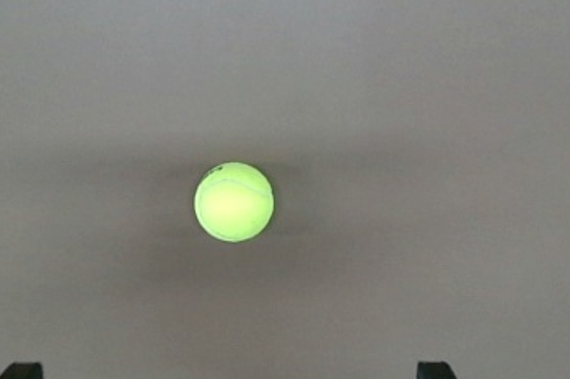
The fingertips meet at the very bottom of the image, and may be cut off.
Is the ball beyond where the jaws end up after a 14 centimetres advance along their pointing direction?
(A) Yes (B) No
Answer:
(A) Yes
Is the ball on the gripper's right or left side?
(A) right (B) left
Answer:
(B) left
